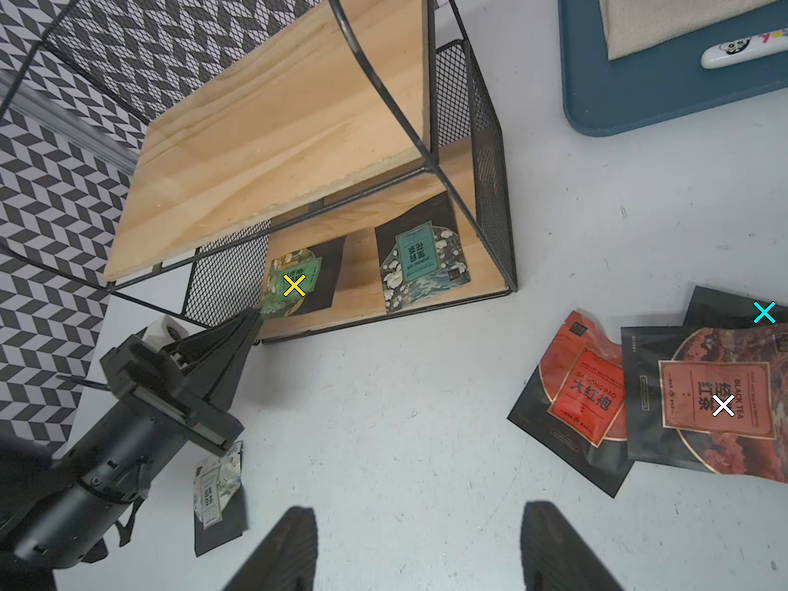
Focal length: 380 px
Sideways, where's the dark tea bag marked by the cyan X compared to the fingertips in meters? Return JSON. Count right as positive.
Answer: {"right_m": 0.220}
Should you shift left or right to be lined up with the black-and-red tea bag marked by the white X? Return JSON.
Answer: {"value": "right"}
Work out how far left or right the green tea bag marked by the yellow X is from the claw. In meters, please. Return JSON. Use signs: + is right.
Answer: {"right_m": -0.101}
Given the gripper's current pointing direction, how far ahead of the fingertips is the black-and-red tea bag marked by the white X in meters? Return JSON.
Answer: {"value_m": 0.101}
